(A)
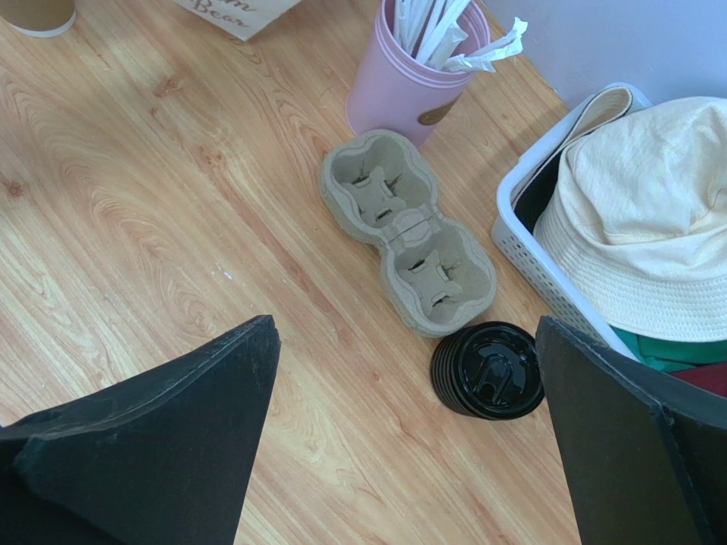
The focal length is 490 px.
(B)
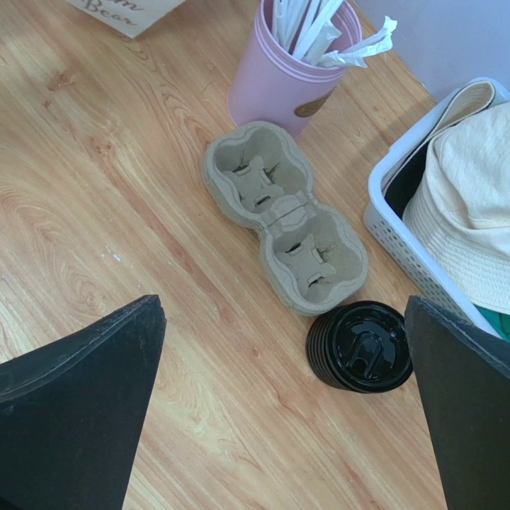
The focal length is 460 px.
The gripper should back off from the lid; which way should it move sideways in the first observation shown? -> left
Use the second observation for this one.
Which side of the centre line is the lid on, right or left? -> right
